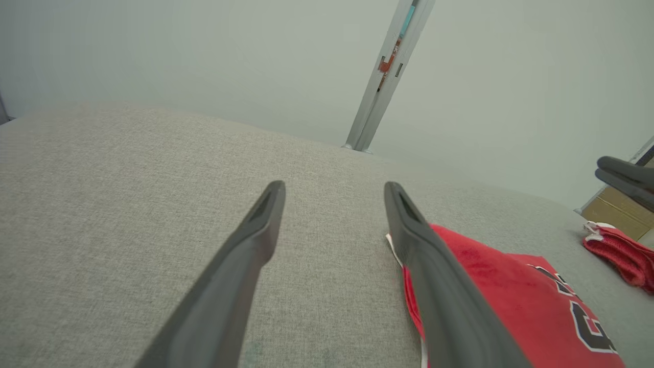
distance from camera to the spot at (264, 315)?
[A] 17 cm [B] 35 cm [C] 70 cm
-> [A] 17 cm
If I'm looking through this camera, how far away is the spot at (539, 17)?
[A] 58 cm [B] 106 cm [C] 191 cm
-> [A] 58 cm
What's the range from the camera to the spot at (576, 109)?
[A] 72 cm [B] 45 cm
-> [A] 72 cm
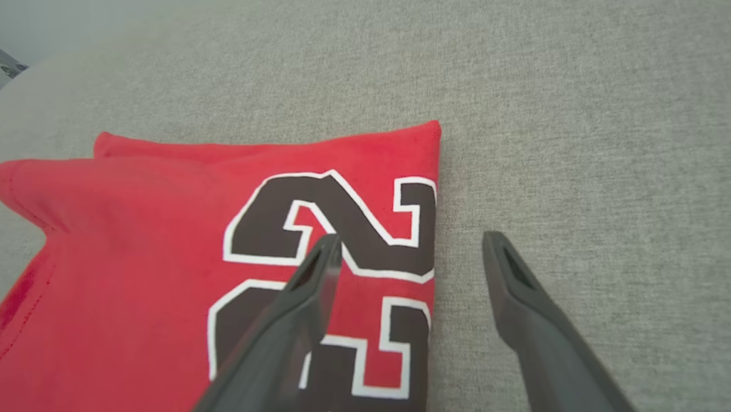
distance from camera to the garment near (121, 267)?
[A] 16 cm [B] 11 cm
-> [A] 16 cm
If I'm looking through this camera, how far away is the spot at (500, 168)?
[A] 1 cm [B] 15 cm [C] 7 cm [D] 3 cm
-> [B] 15 cm
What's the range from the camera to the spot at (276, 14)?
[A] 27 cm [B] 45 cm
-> [A] 27 cm
